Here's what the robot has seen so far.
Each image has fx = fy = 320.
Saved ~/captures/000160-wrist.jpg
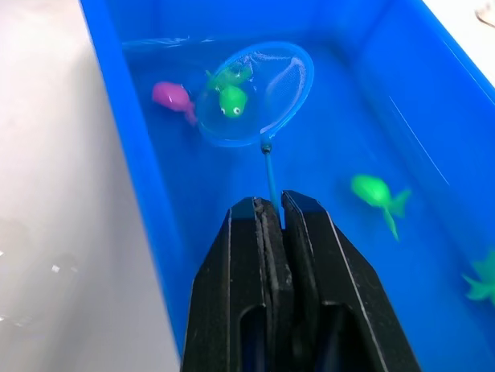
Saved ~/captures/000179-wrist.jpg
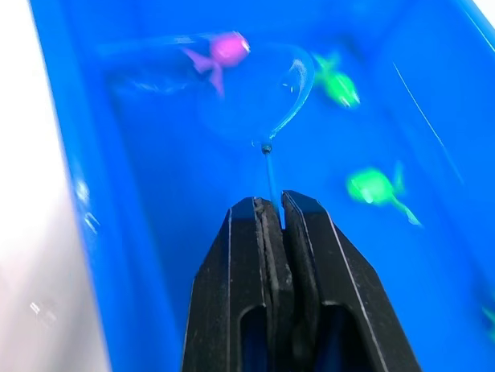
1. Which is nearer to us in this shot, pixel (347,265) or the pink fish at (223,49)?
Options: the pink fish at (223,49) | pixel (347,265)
pixel (347,265)
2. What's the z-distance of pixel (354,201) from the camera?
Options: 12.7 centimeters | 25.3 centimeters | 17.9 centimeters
17.9 centimeters
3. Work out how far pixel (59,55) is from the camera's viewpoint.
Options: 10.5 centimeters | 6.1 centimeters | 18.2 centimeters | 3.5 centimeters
10.5 centimeters
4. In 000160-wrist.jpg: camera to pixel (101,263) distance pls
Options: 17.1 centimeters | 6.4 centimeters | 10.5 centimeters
17.1 centimeters
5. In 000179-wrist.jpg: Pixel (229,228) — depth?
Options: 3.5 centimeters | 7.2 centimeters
7.2 centimeters
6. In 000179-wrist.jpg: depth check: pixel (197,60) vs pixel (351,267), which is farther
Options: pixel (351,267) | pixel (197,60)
pixel (197,60)
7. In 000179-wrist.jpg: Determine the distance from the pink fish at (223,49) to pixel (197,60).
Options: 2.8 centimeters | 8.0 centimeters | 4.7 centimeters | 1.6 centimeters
1.6 centimeters
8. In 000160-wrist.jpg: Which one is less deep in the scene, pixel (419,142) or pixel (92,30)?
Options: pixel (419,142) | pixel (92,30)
pixel (92,30)
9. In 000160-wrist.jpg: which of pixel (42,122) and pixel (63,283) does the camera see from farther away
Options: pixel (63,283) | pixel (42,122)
pixel (42,122)
